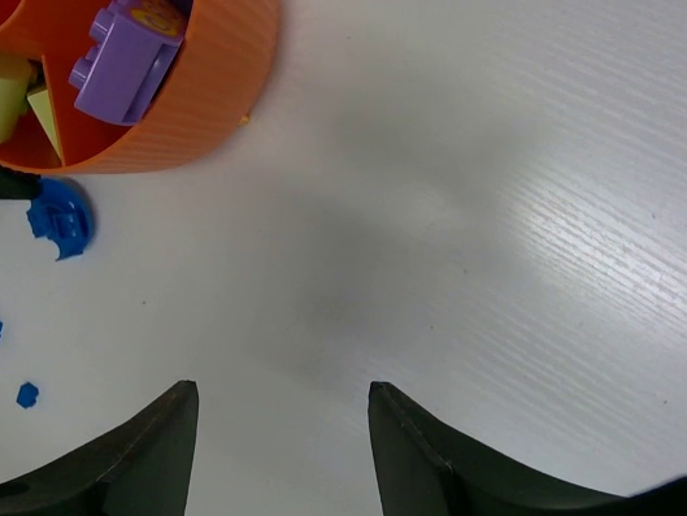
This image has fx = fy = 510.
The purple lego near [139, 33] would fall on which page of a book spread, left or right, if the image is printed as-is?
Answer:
Left
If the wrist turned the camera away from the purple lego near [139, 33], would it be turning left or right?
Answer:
Right
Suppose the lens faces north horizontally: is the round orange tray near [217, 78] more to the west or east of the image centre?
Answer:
West
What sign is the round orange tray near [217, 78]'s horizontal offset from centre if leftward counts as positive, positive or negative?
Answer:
Positive
